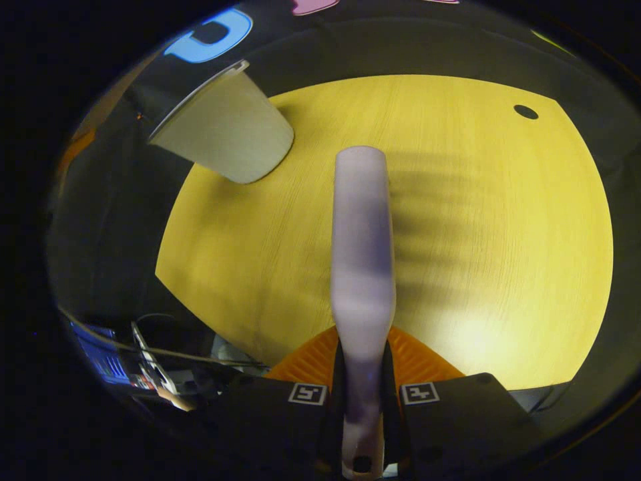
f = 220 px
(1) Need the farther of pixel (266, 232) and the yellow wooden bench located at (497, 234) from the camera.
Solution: pixel (266, 232)
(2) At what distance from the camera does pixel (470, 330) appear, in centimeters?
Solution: roughly 14.0 cm
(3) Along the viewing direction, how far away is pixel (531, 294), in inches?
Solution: roughly 4.6 in
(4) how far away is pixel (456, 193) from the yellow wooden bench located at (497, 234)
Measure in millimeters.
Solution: roughly 60 mm
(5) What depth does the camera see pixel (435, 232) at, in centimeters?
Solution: roughly 17.2 cm
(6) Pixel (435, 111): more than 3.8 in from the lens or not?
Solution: yes
